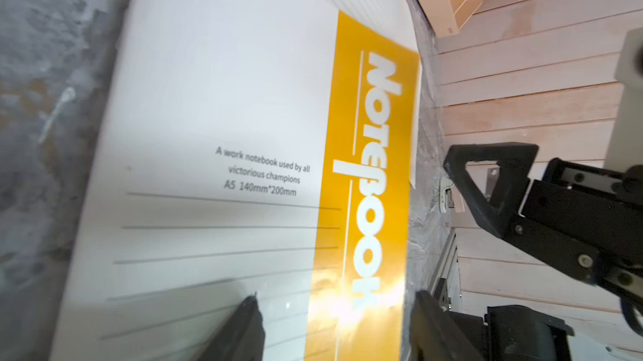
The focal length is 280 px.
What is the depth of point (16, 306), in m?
0.061
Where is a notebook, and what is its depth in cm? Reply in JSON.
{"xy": [248, 190], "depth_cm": 10.2}
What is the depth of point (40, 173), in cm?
6.6
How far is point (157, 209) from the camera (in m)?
0.081
